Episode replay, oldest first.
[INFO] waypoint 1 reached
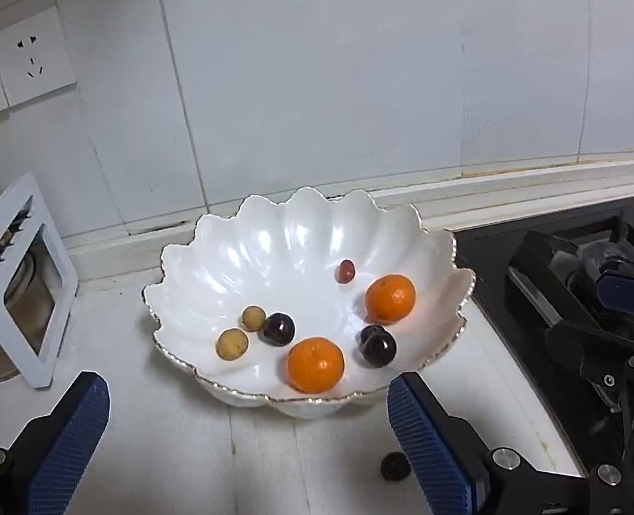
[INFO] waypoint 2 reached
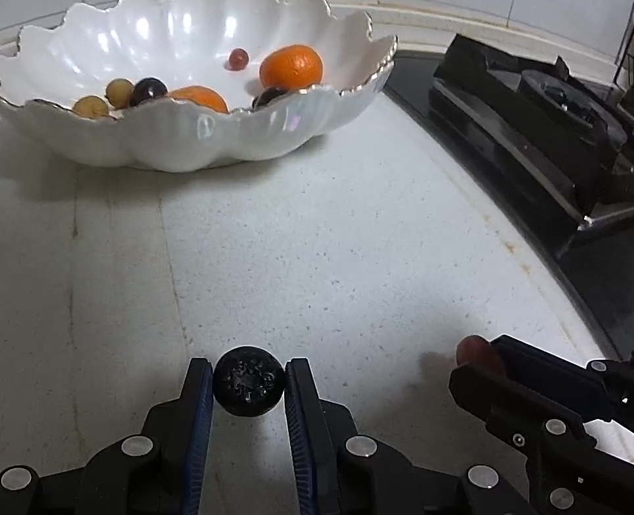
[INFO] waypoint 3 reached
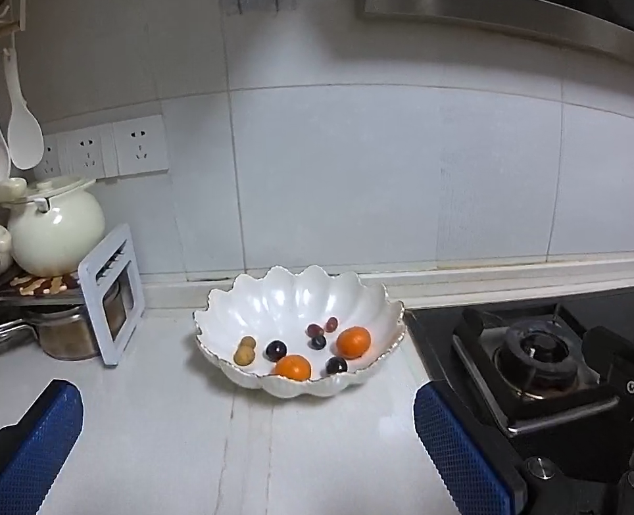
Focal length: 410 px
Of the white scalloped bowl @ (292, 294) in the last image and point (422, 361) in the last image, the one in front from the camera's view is point (422, 361) in the last image.
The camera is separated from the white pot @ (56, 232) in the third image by 46.7 centimetres.
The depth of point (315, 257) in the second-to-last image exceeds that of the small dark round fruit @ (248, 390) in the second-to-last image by 8.4 centimetres.
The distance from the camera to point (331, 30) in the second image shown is 31.0 centimetres.
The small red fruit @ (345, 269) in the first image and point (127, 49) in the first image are 32.4 centimetres apart.
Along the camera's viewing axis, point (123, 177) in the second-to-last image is 22.0 centimetres out.
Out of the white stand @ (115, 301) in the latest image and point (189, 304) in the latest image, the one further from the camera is point (189, 304) in the latest image.
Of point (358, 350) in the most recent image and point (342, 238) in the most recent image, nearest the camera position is point (358, 350) in the most recent image.
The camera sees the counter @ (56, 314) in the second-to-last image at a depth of 15.2 centimetres.
